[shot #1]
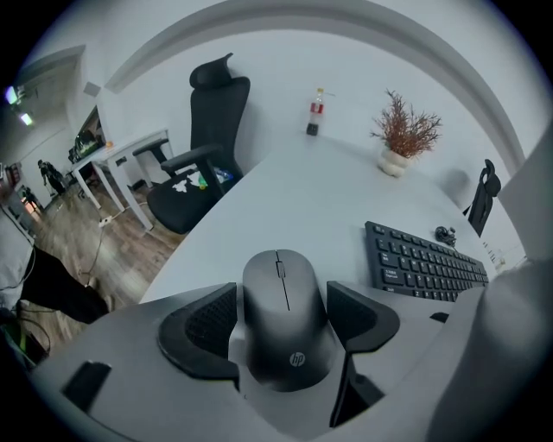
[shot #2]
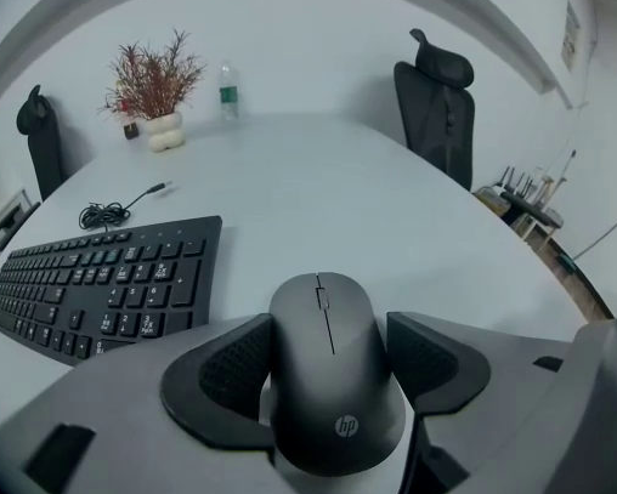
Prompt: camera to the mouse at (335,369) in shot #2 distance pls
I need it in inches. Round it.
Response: 3 inches

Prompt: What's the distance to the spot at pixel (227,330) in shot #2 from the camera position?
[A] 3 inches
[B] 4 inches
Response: [A] 3 inches

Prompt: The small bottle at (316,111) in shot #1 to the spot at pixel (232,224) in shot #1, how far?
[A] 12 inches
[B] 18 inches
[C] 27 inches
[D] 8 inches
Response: [C] 27 inches

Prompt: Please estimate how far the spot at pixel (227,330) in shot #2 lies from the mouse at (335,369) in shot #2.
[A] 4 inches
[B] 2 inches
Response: [B] 2 inches

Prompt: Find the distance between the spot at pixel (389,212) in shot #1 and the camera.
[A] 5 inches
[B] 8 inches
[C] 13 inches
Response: [B] 8 inches

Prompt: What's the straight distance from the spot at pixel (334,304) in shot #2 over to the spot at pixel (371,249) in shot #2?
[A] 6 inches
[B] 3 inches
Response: [B] 3 inches

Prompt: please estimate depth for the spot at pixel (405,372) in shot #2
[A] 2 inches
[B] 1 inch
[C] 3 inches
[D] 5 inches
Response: [C] 3 inches

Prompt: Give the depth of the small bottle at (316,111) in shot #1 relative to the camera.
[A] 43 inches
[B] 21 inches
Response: [B] 21 inches

